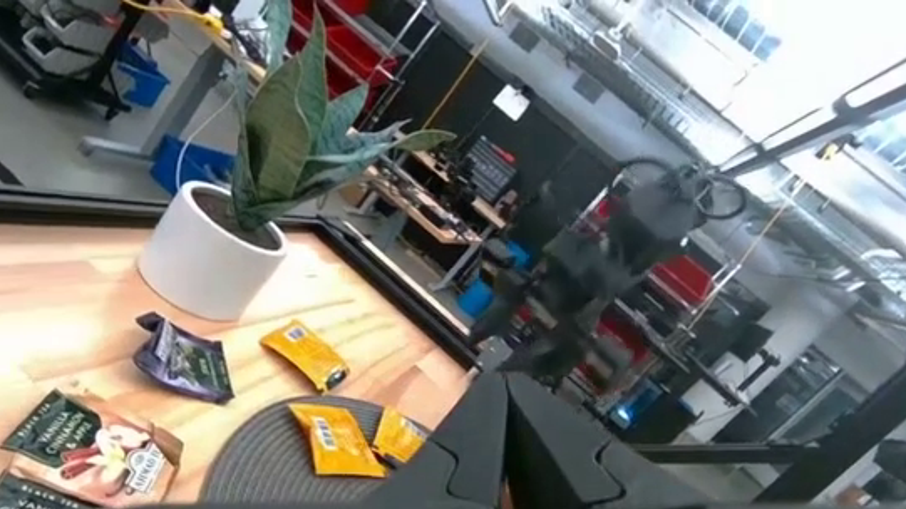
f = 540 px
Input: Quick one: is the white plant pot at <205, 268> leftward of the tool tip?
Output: Yep.
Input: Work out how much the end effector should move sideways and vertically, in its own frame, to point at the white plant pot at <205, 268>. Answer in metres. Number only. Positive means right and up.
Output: -0.203, -0.058
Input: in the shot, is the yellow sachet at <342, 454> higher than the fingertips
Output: Nope.
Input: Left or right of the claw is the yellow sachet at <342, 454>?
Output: left
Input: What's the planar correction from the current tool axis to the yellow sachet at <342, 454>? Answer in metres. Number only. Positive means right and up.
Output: -0.095, -0.184
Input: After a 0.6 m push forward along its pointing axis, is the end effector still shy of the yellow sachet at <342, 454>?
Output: Nope.
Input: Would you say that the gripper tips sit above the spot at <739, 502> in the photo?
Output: Yep.
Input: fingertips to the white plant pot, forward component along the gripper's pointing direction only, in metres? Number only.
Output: 0.300
